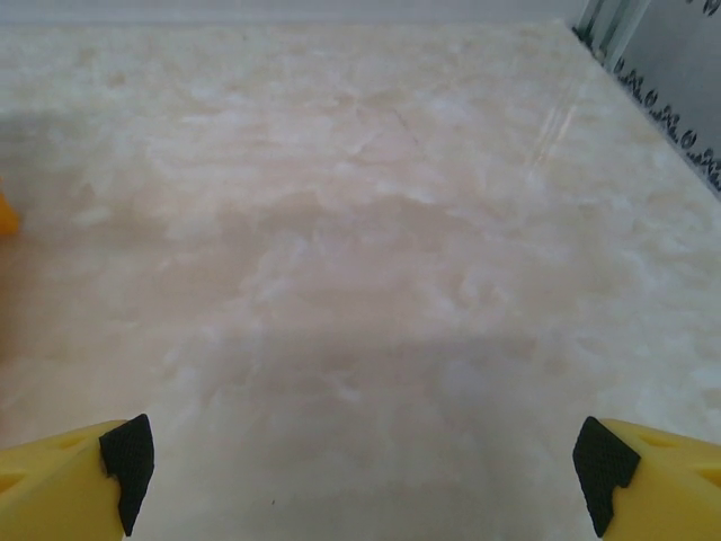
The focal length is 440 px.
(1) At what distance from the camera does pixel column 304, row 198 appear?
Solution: In camera coordinates, pixel column 304, row 198 has a depth of 24.6cm.
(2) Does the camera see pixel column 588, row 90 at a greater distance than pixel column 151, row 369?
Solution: Yes
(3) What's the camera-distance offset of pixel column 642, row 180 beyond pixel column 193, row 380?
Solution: Subtracting the depth of pixel column 193, row 380 from that of pixel column 642, row 180 gives 9.5cm.
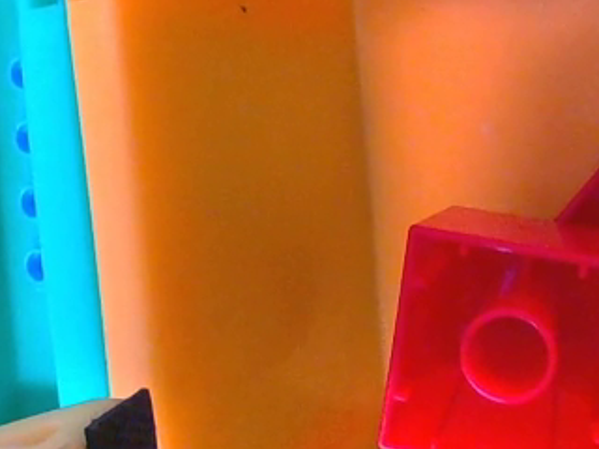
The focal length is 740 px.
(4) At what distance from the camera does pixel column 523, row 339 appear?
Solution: In camera coordinates, pixel column 523, row 339 has a depth of 10.5cm.
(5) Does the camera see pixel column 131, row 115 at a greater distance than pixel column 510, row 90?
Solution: No
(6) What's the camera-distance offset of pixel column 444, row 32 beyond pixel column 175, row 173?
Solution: Subtracting the depth of pixel column 175, row 173 from that of pixel column 444, row 32 gives 4.4cm.
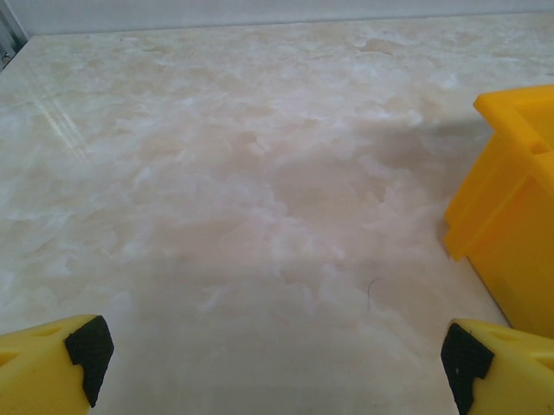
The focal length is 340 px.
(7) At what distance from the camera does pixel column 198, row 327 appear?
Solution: In camera coordinates, pixel column 198, row 327 has a depth of 16.8cm.
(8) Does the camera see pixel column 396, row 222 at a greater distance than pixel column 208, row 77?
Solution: No
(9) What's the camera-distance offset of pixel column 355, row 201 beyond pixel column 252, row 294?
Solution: Subtracting the depth of pixel column 252, row 294 from that of pixel column 355, row 201 gives 3.5cm.
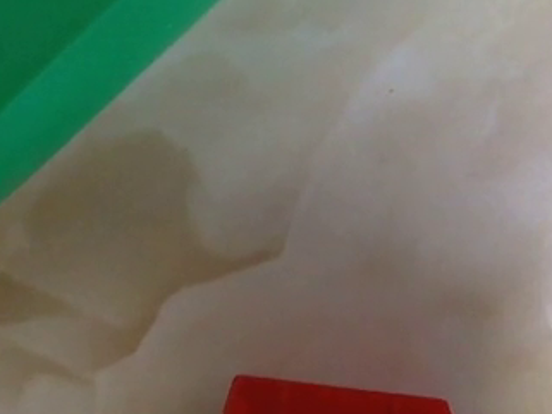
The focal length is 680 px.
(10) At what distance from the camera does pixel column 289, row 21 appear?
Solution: In camera coordinates, pixel column 289, row 21 has a depth of 8.8cm.
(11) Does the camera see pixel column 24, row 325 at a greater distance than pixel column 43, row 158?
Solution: Yes
